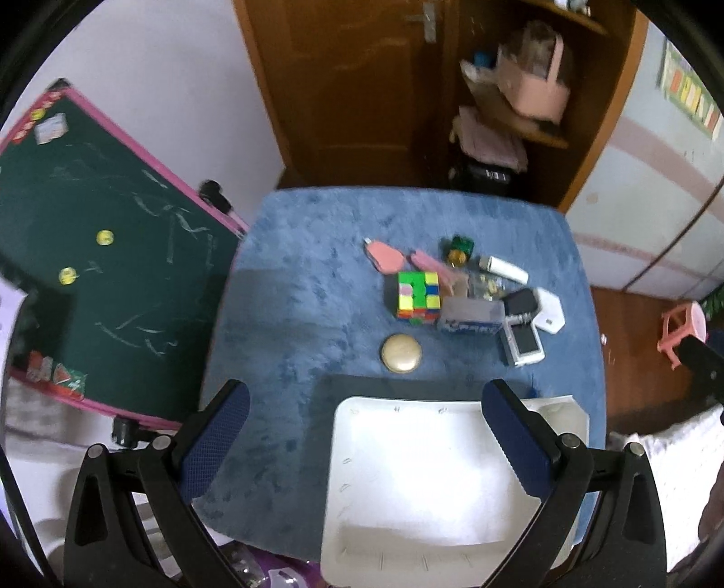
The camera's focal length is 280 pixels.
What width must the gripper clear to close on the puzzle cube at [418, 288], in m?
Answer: 0.055 m
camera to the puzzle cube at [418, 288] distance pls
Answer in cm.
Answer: 36.4 cm
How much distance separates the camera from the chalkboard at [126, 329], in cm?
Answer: 36.8 cm
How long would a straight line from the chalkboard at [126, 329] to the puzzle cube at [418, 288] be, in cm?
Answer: 50.7 cm
